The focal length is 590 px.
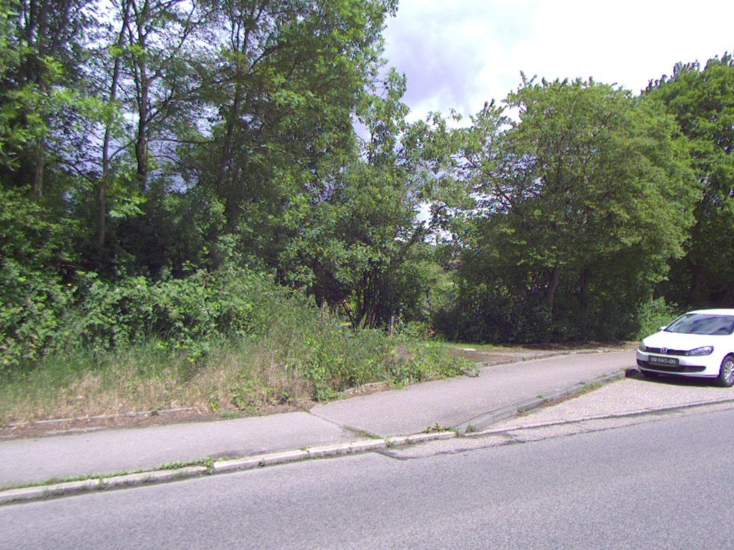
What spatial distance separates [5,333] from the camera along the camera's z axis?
24.6ft

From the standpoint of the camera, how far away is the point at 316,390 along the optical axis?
8.87 metres

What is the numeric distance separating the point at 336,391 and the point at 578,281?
849 inches

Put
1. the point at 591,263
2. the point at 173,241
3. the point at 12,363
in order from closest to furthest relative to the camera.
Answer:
1. the point at 12,363
2. the point at 173,241
3. the point at 591,263

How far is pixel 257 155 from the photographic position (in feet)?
41.3

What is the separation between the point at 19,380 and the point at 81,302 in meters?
1.94

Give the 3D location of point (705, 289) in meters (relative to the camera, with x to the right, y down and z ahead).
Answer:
(23.88, 1.01, 42.53)

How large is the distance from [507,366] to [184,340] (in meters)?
6.58

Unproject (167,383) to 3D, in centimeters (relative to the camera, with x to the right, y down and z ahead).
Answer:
(-283, 147, 814)

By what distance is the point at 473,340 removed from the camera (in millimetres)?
24637

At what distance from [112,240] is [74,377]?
2.74 m

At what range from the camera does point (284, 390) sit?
28.3 ft

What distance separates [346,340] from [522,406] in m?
3.20

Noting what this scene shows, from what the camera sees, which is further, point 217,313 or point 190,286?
point 217,313

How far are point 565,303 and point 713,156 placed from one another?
11.9m

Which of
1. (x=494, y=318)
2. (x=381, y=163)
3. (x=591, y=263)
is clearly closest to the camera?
(x=381, y=163)

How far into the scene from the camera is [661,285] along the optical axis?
33.7 metres

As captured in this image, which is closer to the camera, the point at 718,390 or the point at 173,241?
the point at 173,241

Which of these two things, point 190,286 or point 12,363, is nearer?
point 12,363

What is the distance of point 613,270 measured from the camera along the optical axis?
30928mm

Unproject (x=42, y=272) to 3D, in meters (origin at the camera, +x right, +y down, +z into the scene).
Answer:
(-4.77, -0.03, 8.43)

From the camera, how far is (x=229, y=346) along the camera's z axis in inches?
351

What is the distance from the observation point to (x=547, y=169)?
2495 cm
